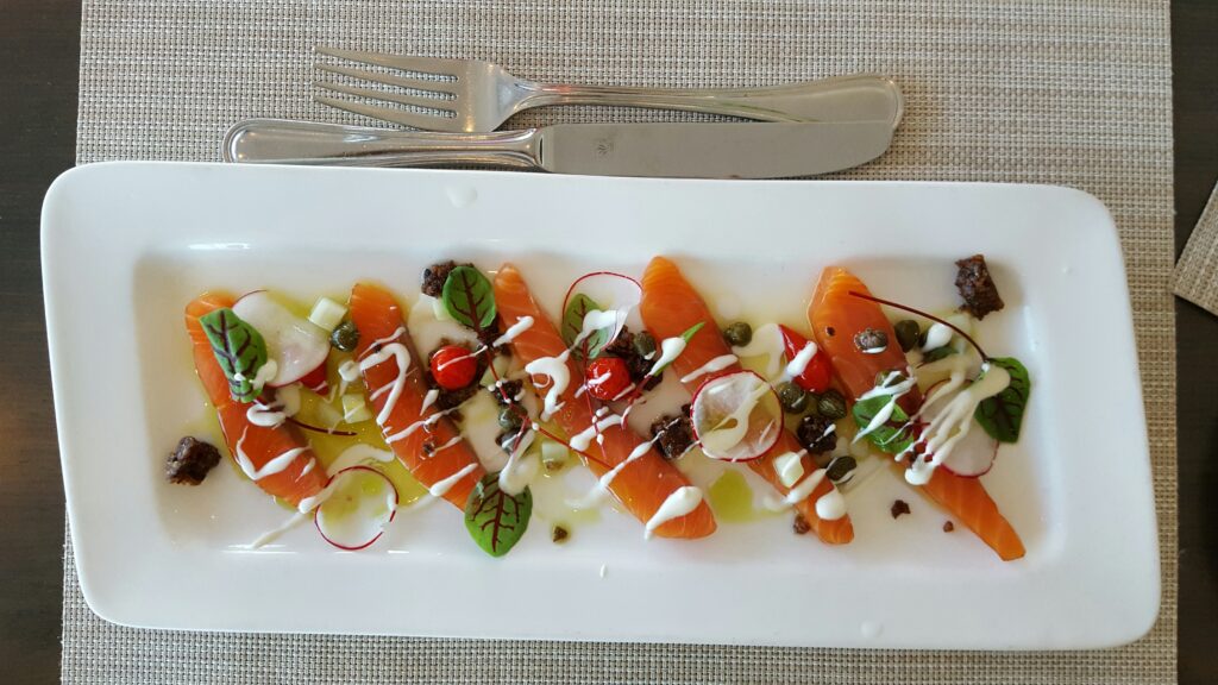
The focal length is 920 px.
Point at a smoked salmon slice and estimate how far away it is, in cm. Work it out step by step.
Pixel: (861, 379)
Endpoints: (820, 282), (1010, 559)
Size in pixels = √((1010 − 820)² + (559 − 282)²) = 336 px
Real size ≈ 10.5 cm
Distance = focal length × real size ÷ size in pixels = 920 × 10.5 ÷ 336 = 28.8 cm
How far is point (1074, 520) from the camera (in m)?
0.291
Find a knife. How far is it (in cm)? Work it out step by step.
Pixel: (573, 149)
Endpoints: (223, 149), (885, 149)
Size in pixels = 885 − 223 = 662 px
Real size ≈ 21.4 cm
Distance = focal length × real size ÷ size in pixels = 920 × 21.4 ÷ 662 = 29.7 cm
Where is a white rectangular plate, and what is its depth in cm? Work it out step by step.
Pixel: (606, 565)
Endpoints: (51, 369), (1143, 445)
Size in pixels = √((1143 − 51)² + (445 − 369)²) = 1095 px
Real size ≈ 34.0 cm
Distance = focal length × real size ÷ size in pixels = 920 × 34.0 ÷ 1095 = 28.6 cm
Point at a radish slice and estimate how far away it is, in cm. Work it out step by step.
Pixel: (968, 445)
Endpoints: (941, 381), (980, 476)
Size in pixels = √((980 − 941)² + (476 − 381)²) = 103 px
Real size ≈ 3.3 cm
Distance = focal length × real size ÷ size in pixels = 920 × 3.3 ÷ 103 = 29.5 cm
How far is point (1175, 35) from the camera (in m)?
0.315
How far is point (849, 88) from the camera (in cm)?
30.4
